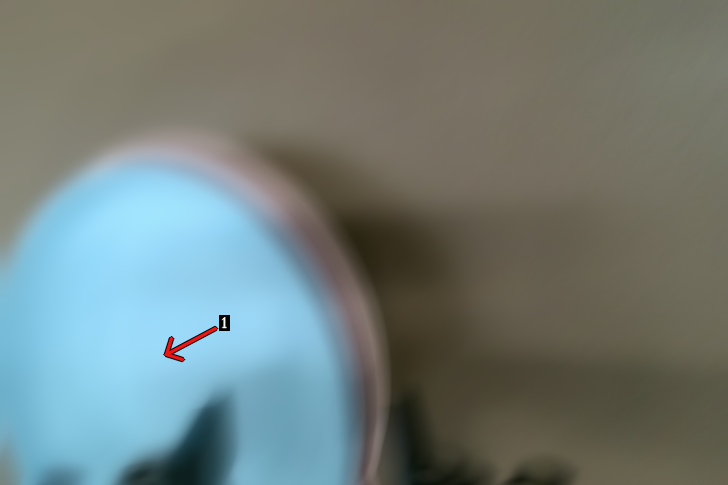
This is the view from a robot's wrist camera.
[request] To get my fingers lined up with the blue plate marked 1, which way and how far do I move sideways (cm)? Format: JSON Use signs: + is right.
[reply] {"right_cm": -6.4}
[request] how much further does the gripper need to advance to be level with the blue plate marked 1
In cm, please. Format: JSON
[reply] {"answer_cm": 6.0}
